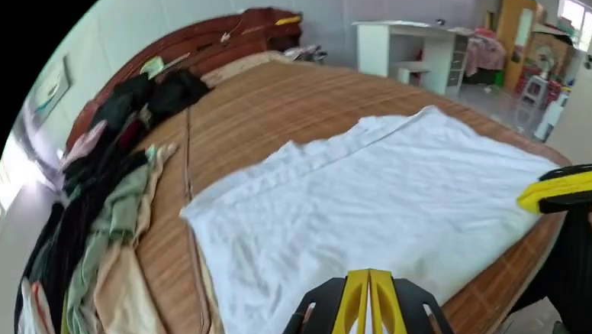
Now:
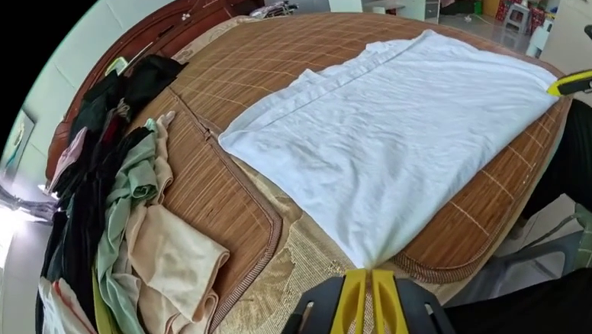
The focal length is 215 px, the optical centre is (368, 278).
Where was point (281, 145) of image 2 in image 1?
[228, 239]
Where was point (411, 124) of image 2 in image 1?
[361, 240]
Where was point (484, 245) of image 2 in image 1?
out of view
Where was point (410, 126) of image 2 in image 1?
[358, 243]
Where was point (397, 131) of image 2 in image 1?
[344, 247]
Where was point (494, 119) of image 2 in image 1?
[460, 245]
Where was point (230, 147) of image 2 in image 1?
[192, 221]
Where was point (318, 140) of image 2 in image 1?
[263, 242]
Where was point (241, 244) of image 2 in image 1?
[176, 332]
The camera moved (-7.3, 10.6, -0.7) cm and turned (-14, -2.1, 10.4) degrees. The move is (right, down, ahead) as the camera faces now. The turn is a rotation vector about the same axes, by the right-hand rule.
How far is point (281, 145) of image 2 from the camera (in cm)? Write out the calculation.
In image 1: (228, 239)
Lens distortion: too large to triangulate
Estimated depth ≈ 26.1 cm
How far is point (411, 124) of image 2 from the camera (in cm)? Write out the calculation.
In image 1: (361, 240)
Lens distortion: too large to triangulate
Estimated depth ≈ 25.3 cm
